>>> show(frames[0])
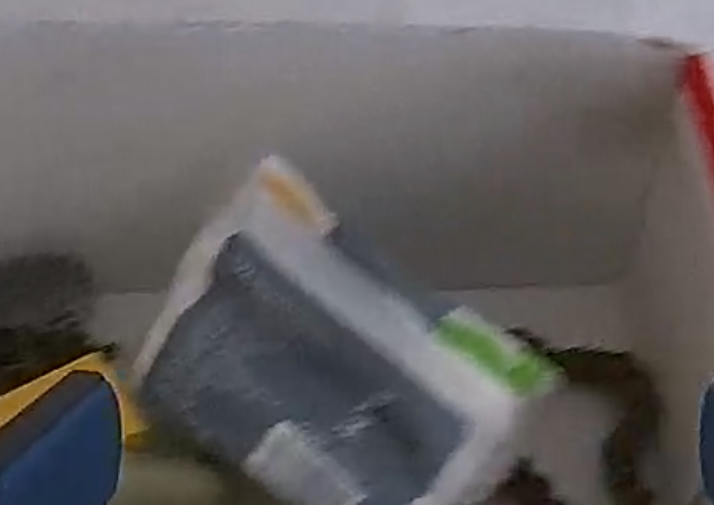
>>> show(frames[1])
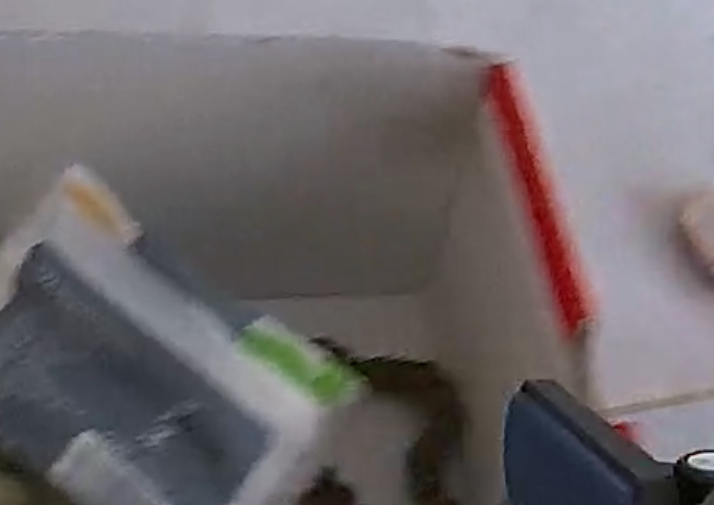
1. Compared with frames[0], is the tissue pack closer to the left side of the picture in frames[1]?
Yes
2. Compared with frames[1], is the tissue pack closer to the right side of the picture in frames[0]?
Yes
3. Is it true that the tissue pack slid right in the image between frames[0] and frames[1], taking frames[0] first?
No
